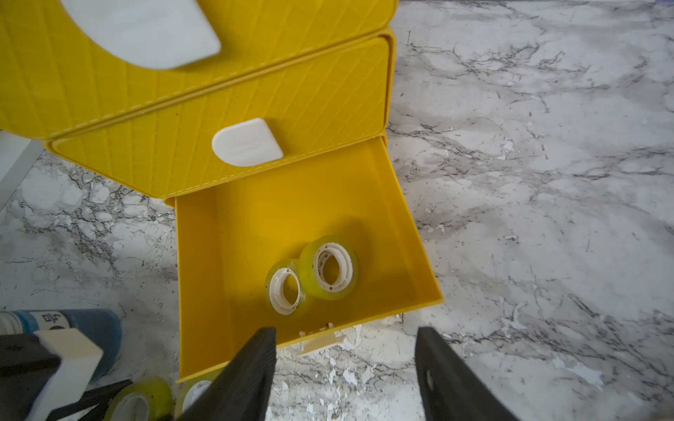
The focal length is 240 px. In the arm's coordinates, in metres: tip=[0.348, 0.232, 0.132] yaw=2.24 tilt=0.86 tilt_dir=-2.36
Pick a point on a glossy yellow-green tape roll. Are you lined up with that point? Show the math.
Glossy yellow-green tape roll: pixel (321, 285)
Spot straight below the gripper: (357, 327)
Offset right in the image ~ -0.023 m
Offset up in the image ~ 0.029 m
Image right, in the arm's axes = (cos(yaw), sin(yaw)) = (cos(2.24), sin(2.24)) = (-0.620, 0.784)
Image up, in the arm's axes = (-sin(yaw), cos(yaw)) = (-0.784, -0.620)
Move = offset right * image right + offset up * image up = -0.023 * (-0.620, 0.784) + 0.029 * (-0.784, -0.620) = (-0.008, -0.036) m
New position = tip + move = (0.348, 0.232) + (-0.008, -0.036) = (0.340, 0.196) m
Length of the move = sqrt((-0.008)**2 + (-0.036)**2) = 0.037 m
Lined up (within 0.02 m)? 0.037 >= 0.02, so no
